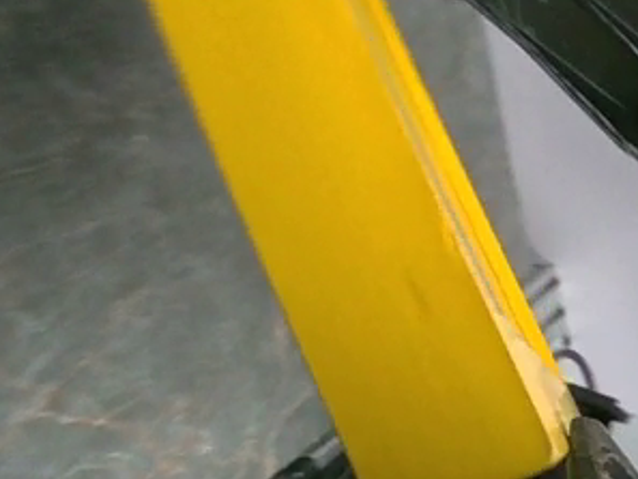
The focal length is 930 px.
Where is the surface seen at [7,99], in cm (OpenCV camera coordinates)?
(-12.4, -5.6, 42.0)

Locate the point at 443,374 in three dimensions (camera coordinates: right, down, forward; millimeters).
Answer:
(16, 17, 114)

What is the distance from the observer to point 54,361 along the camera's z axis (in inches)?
16.68

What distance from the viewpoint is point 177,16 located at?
0.393 ft

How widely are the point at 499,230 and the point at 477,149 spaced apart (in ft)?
0.240

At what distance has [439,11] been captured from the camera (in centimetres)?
71.6

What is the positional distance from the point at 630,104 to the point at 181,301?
0.270m

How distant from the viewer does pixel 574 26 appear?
0.898 feet

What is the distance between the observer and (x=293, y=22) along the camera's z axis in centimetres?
11.7

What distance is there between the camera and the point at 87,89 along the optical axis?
1.480 feet

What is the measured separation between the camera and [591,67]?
27.8 centimetres

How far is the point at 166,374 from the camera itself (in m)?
0.471

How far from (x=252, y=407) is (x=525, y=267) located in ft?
1.219

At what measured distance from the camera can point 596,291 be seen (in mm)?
825

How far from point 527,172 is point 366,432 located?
726 mm

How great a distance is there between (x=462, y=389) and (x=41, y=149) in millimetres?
348

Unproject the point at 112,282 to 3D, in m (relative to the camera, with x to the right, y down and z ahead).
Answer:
(-0.091, 0.021, 0.451)
